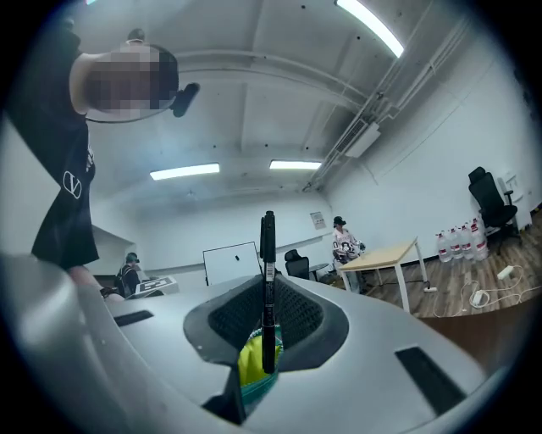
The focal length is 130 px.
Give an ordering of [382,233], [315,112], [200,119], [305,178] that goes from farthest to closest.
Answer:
[305,178]
[382,233]
[315,112]
[200,119]

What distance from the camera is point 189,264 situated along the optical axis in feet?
8.72

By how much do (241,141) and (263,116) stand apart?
63.5cm

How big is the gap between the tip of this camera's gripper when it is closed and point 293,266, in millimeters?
2374

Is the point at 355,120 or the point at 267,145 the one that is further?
the point at 267,145

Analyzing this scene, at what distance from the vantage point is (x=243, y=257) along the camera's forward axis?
288.4 cm

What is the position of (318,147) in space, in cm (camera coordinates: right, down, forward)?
(130.3, -179.0, 309.4)

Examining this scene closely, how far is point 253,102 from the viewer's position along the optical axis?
5.782ft

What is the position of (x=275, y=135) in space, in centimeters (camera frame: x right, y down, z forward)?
(11.4, -170.6, 249.5)

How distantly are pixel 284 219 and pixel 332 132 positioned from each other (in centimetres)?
266.7

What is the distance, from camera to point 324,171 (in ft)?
11.40

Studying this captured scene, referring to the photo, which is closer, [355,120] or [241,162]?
[355,120]

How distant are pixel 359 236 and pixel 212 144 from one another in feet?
14.46

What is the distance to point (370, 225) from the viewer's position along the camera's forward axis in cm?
290.7

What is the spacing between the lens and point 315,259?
3483 millimetres

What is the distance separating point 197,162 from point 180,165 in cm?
40.7

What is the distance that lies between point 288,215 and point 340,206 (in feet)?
5.75

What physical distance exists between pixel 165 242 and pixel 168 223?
0.52 m

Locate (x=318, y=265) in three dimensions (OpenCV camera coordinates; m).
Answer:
(1.232, 1.304, 3.010)

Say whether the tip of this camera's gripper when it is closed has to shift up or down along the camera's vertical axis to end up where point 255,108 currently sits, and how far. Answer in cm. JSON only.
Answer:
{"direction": "up", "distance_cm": 192.7}

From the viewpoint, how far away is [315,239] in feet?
12.23

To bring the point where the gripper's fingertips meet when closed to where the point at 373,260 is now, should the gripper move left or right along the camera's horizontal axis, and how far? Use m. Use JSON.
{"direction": "right", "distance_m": 1.384}

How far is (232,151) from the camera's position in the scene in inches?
101.41

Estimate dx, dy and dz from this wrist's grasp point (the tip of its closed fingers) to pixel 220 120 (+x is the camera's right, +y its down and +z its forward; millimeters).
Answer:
(-883, -1731, 1799)

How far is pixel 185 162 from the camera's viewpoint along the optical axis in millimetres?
2407

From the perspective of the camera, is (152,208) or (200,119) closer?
(200,119)

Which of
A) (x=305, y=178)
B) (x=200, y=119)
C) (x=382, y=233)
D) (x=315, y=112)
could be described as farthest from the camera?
(x=305, y=178)
